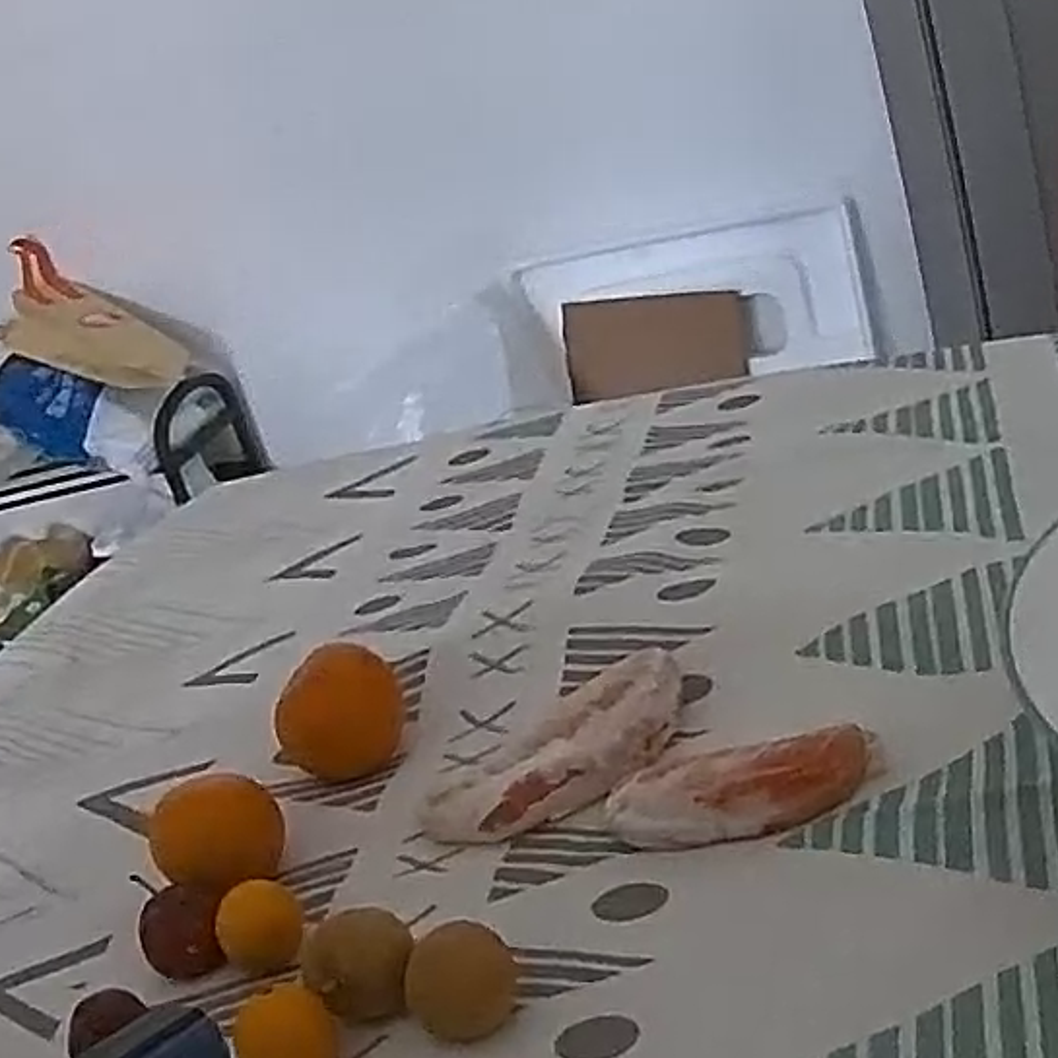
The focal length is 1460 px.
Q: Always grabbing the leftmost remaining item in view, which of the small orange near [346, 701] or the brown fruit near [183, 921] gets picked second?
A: the small orange
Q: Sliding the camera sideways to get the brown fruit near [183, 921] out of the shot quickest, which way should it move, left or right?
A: right
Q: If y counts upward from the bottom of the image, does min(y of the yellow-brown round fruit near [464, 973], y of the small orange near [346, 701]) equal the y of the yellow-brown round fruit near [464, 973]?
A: yes
